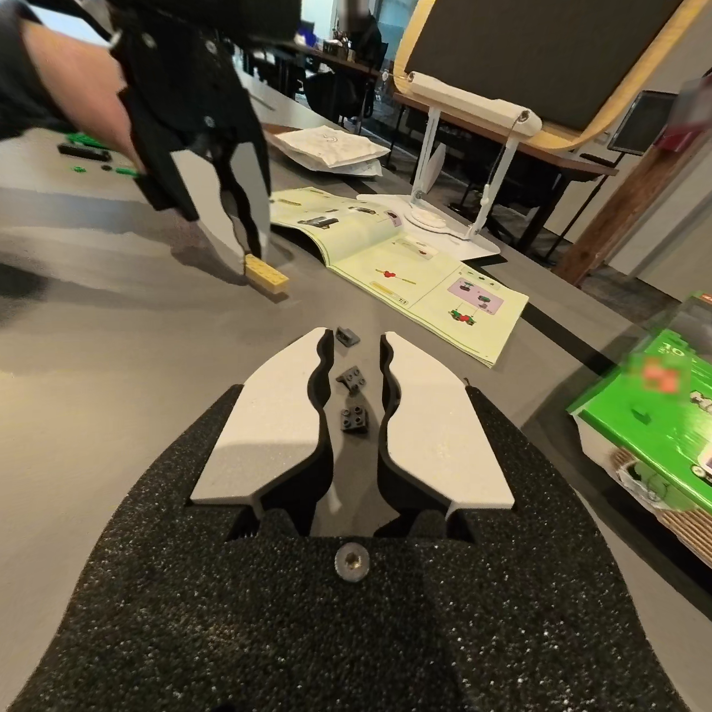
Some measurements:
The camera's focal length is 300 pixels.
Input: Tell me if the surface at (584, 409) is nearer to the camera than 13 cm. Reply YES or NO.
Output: NO
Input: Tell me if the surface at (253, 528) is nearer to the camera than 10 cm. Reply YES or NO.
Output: YES
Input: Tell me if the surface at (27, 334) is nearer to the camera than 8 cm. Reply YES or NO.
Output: NO
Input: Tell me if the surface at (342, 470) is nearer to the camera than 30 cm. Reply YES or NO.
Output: YES
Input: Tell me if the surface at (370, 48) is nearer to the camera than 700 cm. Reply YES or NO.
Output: YES
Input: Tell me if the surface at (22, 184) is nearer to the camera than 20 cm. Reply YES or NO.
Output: NO
